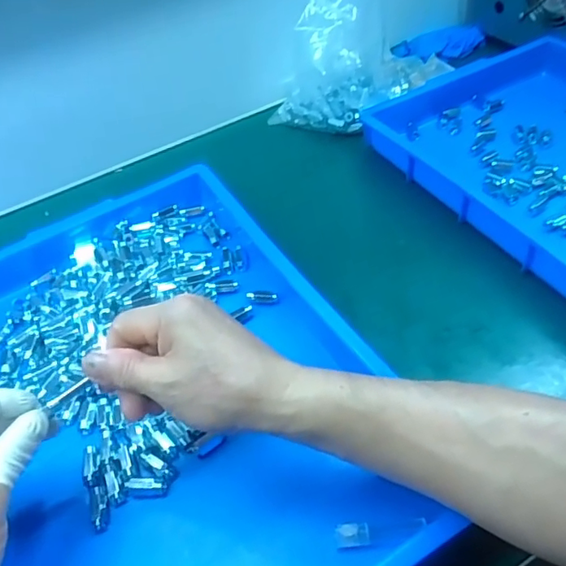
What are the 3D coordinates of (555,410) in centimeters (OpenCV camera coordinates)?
(13.8, 6.5, 27.5)

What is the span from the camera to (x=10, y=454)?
1.006 ft

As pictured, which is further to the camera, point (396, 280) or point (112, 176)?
point (112, 176)

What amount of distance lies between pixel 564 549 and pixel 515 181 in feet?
1.20

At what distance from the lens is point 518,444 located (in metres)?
0.27

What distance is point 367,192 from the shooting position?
1.931 feet

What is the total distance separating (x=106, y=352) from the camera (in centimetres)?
33.1

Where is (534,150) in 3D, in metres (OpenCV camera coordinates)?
(0.265, -0.140, 0.571)

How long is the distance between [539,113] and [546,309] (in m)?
0.28

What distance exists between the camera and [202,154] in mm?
666

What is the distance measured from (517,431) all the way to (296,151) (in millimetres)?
460

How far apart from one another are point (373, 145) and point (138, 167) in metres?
0.29

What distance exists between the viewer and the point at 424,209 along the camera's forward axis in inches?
21.63

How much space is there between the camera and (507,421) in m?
0.28

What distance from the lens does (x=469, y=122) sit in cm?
62.7

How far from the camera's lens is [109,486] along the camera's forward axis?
1.251 ft

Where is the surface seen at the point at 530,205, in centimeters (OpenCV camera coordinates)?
(23.7, -7.4, 51.9)

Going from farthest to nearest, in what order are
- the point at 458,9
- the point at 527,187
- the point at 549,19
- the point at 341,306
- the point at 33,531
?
the point at 458,9 > the point at 549,19 > the point at 527,187 > the point at 341,306 > the point at 33,531

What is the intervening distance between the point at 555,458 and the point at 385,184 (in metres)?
0.38

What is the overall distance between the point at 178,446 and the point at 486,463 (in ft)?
0.71

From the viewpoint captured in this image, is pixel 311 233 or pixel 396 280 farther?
pixel 311 233

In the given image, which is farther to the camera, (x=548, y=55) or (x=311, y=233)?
(x=548, y=55)

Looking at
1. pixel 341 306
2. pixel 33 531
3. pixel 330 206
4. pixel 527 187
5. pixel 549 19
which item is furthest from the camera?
pixel 549 19
